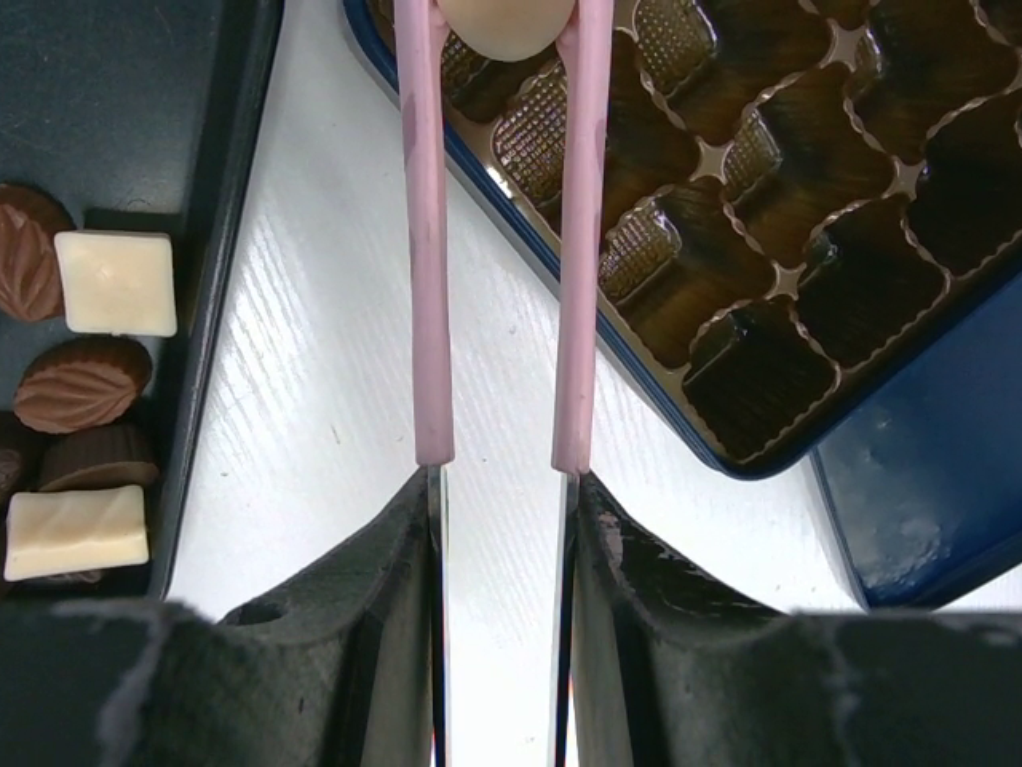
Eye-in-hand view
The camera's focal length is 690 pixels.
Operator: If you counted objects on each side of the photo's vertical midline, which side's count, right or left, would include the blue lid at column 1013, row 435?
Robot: right
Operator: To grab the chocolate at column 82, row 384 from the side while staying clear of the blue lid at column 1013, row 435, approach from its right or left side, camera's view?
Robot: left
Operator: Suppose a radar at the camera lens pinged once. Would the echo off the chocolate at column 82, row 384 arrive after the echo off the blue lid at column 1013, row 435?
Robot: no
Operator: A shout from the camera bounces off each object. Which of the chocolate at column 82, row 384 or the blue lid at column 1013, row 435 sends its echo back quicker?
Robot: the chocolate
